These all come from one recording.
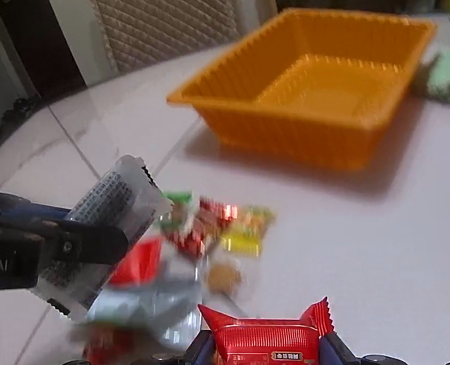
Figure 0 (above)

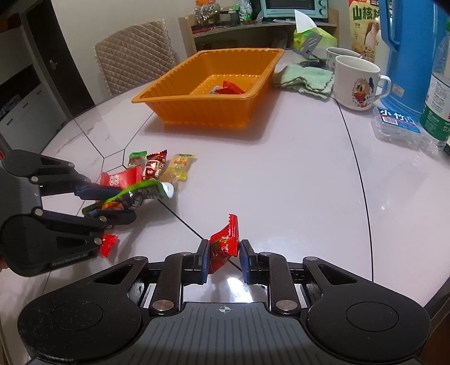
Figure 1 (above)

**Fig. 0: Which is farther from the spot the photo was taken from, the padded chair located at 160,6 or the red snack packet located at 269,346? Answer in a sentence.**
In terms of distance to the camera, between the padded chair located at 160,6 and the red snack packet located at 269,346 the larger belongs to the padded chair.

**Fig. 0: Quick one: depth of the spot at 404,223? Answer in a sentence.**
Relative to the camera, the spot at 404,223 sits at a depth of 27.4 centimeters.

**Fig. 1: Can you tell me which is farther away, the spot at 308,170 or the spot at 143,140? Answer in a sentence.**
Looking at the spot at 308,170 and the spot at 143,140, the one further back is the spot at 143,140.

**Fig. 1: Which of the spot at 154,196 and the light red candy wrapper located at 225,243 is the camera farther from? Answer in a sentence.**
Comparing how far the spot at 154,196 and the light red candy wrapper located at 225,243 are from the camera, the farther is the spot at 154,196.

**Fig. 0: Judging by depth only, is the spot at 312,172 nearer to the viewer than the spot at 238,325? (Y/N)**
N

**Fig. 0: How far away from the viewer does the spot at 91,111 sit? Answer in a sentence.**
Looking through the camera, the spot at 91,111 is about 58.2 centimeters away.

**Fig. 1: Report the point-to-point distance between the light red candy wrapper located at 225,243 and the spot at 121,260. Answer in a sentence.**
Going straight from the light red candy wrapper located at 225,243 to the spot at 121,260 covers 14.1 centimeters.

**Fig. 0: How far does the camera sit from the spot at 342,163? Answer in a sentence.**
As far as I can tell, the spot at 342,163 is 33.6 centimeters from the camera.

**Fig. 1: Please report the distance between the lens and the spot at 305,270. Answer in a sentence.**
Looking through the camera, the spot at 305,270 is about 8.2 centimeters away.

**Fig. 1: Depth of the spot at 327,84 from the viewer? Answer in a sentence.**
The camera sees the spot at 327,84 at a depth of 33.3 centimeters.

